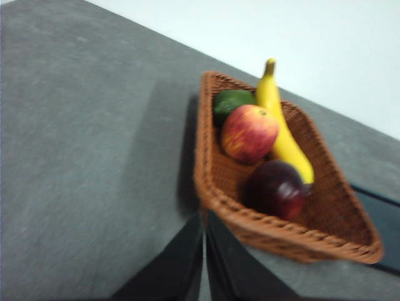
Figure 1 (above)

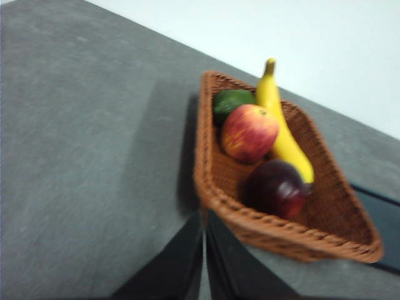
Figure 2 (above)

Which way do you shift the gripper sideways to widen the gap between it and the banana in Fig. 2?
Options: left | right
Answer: left
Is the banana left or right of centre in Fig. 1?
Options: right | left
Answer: right
